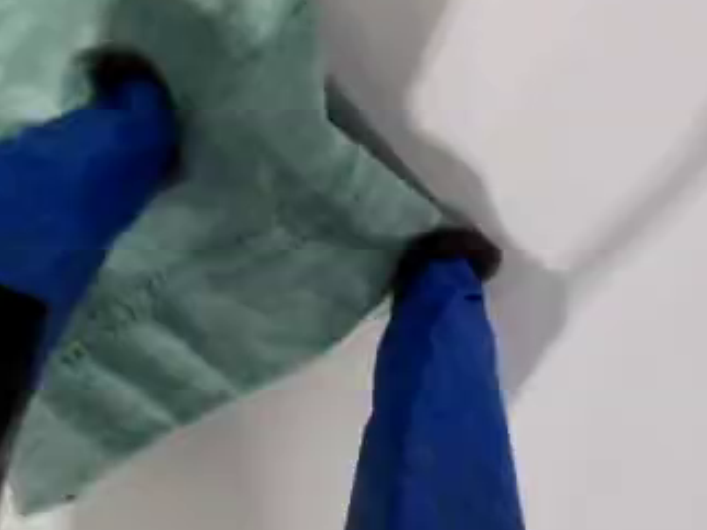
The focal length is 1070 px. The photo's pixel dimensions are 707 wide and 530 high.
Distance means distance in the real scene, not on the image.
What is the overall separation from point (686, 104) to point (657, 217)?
0.019m

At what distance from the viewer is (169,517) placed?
0.750ft

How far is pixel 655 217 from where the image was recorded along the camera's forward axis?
0.170 meters

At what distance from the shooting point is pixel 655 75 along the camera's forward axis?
0.527 ft

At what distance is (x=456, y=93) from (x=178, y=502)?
10.9cm

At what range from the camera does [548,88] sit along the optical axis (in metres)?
0.165

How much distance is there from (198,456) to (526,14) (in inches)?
4.38

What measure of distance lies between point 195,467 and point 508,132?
0.098 m

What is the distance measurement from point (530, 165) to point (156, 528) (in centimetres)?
11.8

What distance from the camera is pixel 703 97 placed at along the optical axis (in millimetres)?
160

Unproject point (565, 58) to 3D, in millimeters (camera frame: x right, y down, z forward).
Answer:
(32, -31, 163)

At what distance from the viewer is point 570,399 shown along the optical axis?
190 millimetres

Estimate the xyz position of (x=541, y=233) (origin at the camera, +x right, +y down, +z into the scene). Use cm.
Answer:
(3.1, -0.5, 17.7)

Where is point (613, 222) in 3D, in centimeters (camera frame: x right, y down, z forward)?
(4.2, -0.7, 17.3)

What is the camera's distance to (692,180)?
166 mm

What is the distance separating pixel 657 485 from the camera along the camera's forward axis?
0.635ft

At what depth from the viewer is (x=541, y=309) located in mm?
183
